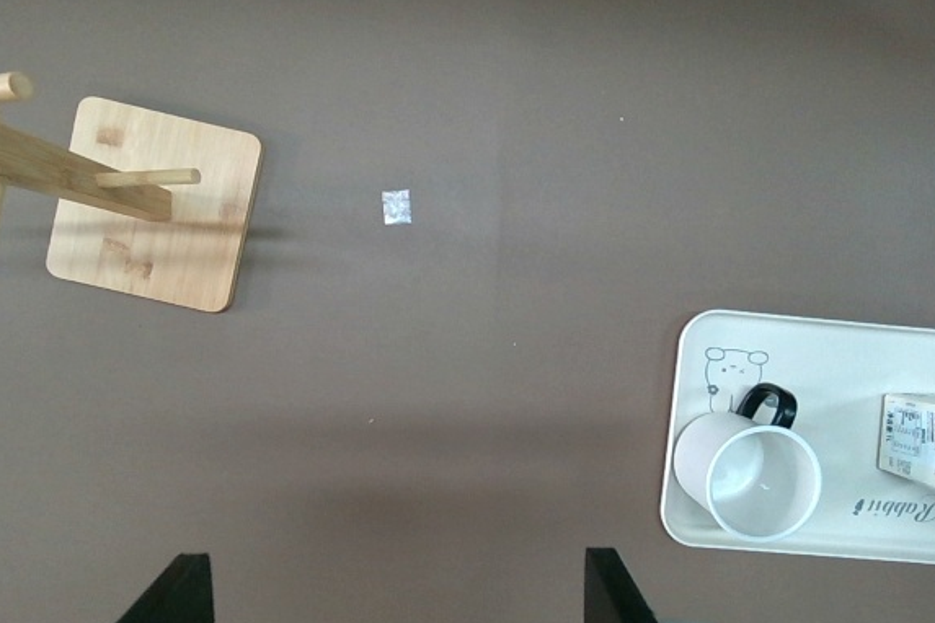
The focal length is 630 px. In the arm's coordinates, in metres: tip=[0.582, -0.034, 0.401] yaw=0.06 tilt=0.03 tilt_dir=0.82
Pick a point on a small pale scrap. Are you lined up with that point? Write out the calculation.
Small pale scrap: pixel (395, 201)
Spot straight below the gripper: (422, 365)
Error right in the image ≈ -0.020 m
Error up in the image ≈ 0.147 m
Image right, in the arm's axes = (cos(yaw), sin(yaw)) = (cos(0.06), sin(0.06)) = (0.998, 0.060)
Image up, in the arm's axes = (-sin(yaw), cos(yaw)) = (-0.060, 0.998)
Move = error right × image right + error up × image up = -0.020 × (0.998, 0.060) + 0.147 × (-0.060, 0.998) = (-0.029, 0.146) m
Target = tip + move = (0.582, -0.034) + (-0.029, 0.146) = (0.553, 0.112) m
Length of the move = √((-0.029)² + 0.146²) = 0.149 m
Lined up (within 0.02 m)? 0.149 ≥ 0.02, so no
